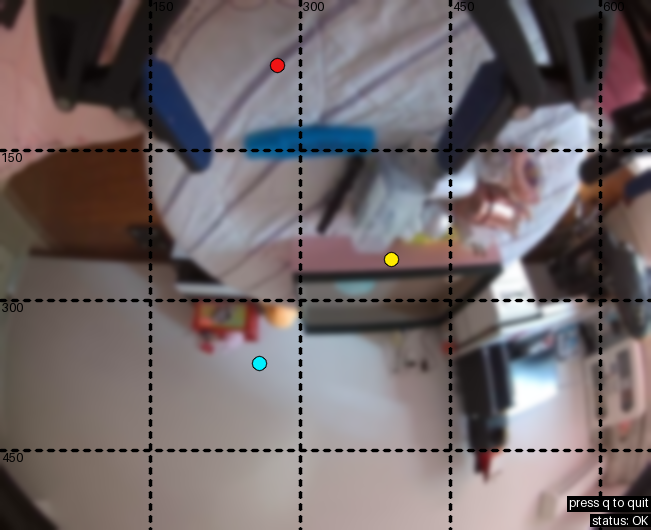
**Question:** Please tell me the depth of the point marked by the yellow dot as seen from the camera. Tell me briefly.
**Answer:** 0.310 m or so.

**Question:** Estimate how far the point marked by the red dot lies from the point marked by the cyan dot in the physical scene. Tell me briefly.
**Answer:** Best guess: 1.472 m.

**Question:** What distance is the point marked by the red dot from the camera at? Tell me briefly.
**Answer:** That's 0.141 m.

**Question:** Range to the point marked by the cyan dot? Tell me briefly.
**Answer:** It's roughly 1.403 m from the lens.

